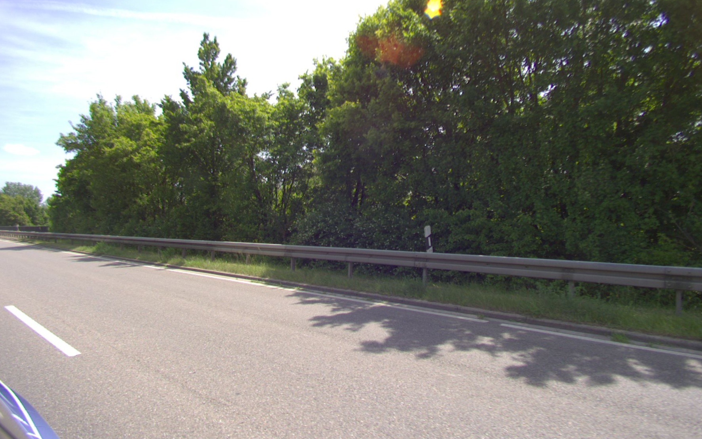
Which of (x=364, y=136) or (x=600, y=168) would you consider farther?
(x=364, y=136)

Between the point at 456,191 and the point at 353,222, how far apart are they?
3.56 metres

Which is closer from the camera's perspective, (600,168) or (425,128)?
(600,168)

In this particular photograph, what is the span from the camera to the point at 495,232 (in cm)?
948

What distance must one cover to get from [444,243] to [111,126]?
24.2m

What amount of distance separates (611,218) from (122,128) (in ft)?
85.5

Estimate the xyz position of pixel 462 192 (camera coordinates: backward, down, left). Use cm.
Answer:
(-1036, -68, -289)

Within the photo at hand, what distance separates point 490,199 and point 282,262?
7.57m

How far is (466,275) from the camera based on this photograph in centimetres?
982

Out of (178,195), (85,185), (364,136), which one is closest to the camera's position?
(364,136)

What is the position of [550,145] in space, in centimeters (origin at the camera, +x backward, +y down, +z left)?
(-884, -158, -439)

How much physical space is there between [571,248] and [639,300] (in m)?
1.79

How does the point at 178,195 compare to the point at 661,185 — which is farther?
the point at 178,195

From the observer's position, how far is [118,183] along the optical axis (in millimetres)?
24589

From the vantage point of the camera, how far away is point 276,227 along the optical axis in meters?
15.7

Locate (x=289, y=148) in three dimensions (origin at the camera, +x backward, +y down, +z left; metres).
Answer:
(-14.87, -2.61, 2.35)

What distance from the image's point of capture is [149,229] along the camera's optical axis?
2247 centimetres

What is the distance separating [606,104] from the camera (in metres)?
7.76

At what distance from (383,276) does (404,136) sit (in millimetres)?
3828

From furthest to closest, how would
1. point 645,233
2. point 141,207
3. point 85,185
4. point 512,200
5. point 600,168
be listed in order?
point 85,185, point 141,207, point 512,200, point 600,168, point 645,233

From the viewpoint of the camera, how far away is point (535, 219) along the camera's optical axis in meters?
8.97

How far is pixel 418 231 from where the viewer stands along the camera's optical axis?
1050 centimetres

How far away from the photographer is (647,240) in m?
8.23
